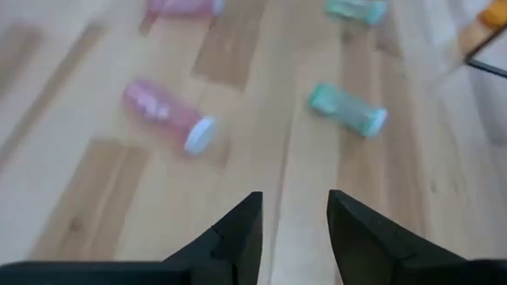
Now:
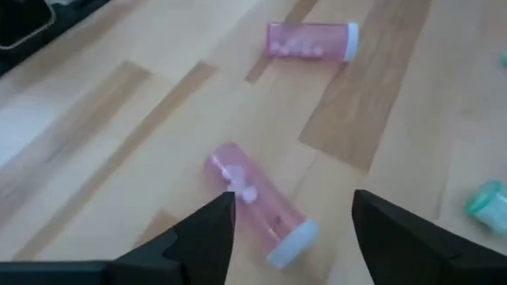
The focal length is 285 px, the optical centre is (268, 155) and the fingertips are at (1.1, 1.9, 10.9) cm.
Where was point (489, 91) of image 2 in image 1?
[318, 30]
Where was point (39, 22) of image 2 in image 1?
out of view
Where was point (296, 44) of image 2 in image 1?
[173, 3]
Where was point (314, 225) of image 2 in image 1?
[212, 118]
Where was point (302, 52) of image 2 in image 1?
[179, 9]
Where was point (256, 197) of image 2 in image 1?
[167, 115]
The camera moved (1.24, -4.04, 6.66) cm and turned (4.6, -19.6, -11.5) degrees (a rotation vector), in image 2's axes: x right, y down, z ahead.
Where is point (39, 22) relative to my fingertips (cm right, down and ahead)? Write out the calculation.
Same point in image 1: out of view, so can't triangulate
Depth by eye ≈ 18.3 cm
Right of the camera ≈ -15.0 cm
Down from the camera ≈ -8.7 cm
Offset = (right, down, depth) - fingertips = (-15.0, -8.7, 18.3) - (1.1, 1.9, 10.9) = (-16.1, -10.6, 7.4) cm
If I closed now, would that point be between the fingertips? no
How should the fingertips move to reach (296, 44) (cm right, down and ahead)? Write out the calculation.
Same point in image 1: (173, 3)
Lens distortion: small, but the shift is too small to rely on once the turn is undone
Depth by eye ≈ 20.0 cm
Right of the camera = (x - centre x) * depth / focal length = (296 - 268) * 20.0 / 285 = 2.0 cm
Down from the camera = (y - centre y) * depth / focal length = (44 - 155) * 20.0 / 285 = -7.8 cm
Offset = (right, down, depth) - fingertips = (2.0, -7.8, 20.0) - (1.1, 1.9, 10.9) = (0.9, -9.7, 9.1) cm
If I closed now, would that point be between the fingertips? no
